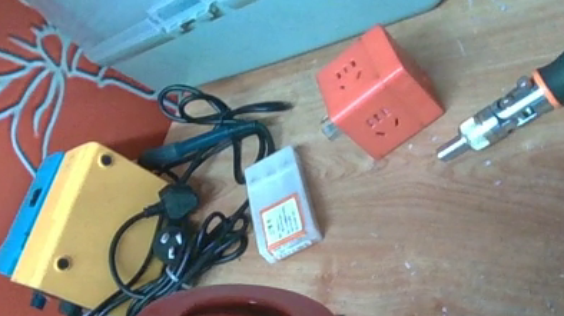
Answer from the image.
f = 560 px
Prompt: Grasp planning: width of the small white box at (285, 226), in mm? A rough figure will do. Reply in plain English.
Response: It's about 48 millimetres across.

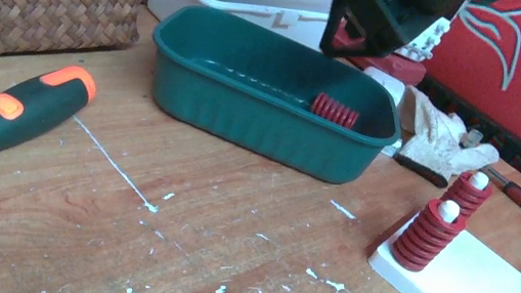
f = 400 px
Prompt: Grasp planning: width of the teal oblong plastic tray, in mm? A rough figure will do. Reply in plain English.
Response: It's about 211 millimetres across.

